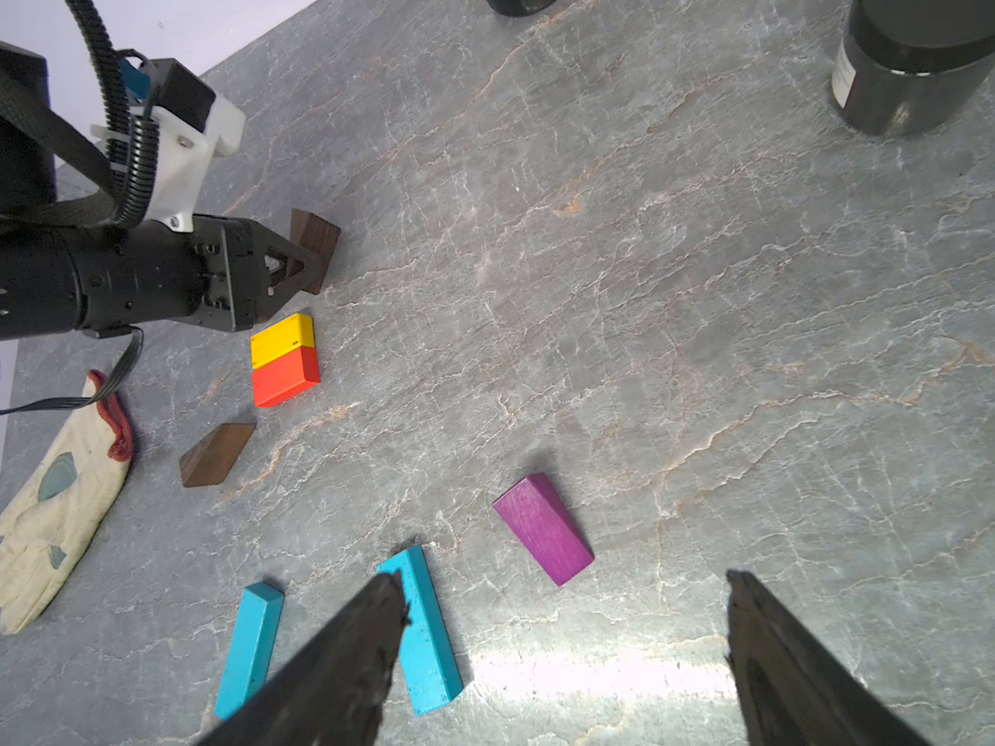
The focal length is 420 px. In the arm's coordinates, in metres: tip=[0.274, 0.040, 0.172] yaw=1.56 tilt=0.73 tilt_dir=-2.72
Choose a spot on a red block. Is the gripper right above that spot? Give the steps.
Red block: pixel (283, 377)
Where the gripper would land: (655, 510)
Error right in the image ≈ -0.302 m
Error up in the image ≈ 0.086 m
Image right, in the arm's axes = (cos(yaw), sin(yaw)) = (cos(1.56), sin(1.56)) = (0.011, 1.000)
Image up, in the arm's axes = (-sin(yaw), cos(yaw)) = (-1.000, 0.011)
Move = error right × image right + error up × image up = -0.302 × (0.011, 1.000) + 0.086 × (-1.000, 0.011) = (-0.089, -0.301) m
Target = tip + move = (0.274, 0.040) + (-0.089, -0.301) = (0.185, -0.261) m
Length of the move = √((-0.089)² + (-0.301)²) = 0.314 m
Lined up (within 0.02 m)? 0.314 ≥ 0.02, so no
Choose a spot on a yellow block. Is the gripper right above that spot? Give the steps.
Yellow block: pixel (291, 335)
Where the gripper would land: (655, 510)
Error right in the image ≈ -0.298 m
Error up in the image ≈ 0.119 m
Image right, in the arm's axes = (cos(yaw), sin(yaw)) = (cos(1.56), sin(1.56)) = (0.011, 1.000)
Image up, in the arm's axes = (-sin(yaw), cos(yaw)) = (-1.000, 0.011)
Move = error right × image right + error up × image up = -0.298 × (0.011, 1.000) + 0.119 × (-1.000, 0.011) = (-0.122, -0.297) m
Target = tip + move = (0.274, 0.040) + (-0.122, -0.297) = (0.152, -0.257) m
Length of the move = √((-0.122)² + (-0.297)²) = 0.321 m
Lined up (within 0.02 m)? 0.321 ≥ 0.02, so no
